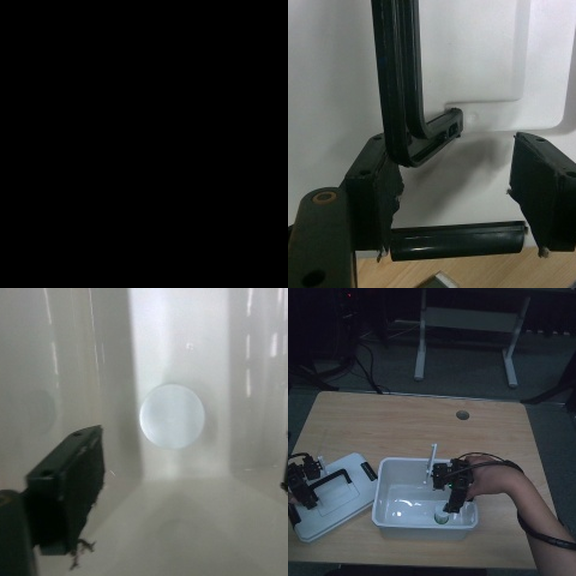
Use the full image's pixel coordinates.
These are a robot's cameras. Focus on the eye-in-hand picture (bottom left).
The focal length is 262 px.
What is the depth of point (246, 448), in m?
0.225
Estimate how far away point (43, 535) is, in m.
0.076
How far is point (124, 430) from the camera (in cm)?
22.0
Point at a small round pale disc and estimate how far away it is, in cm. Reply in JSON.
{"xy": [173, 415], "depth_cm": 21.8}
